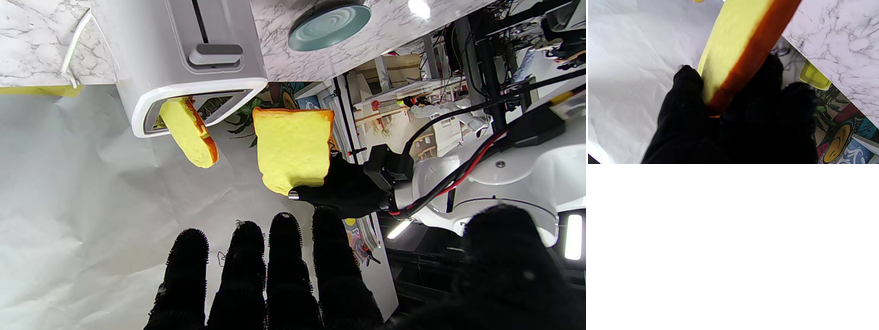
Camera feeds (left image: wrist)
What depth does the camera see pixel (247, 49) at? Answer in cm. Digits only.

24.1

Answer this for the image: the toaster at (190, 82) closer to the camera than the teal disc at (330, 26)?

Yes.

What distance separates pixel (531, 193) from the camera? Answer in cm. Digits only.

20.9

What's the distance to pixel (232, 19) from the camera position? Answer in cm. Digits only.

23.3

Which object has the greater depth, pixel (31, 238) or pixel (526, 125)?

pixel (31, 238)

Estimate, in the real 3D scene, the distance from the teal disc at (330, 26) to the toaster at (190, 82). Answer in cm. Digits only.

45.3

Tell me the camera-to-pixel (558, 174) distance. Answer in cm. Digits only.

20.7

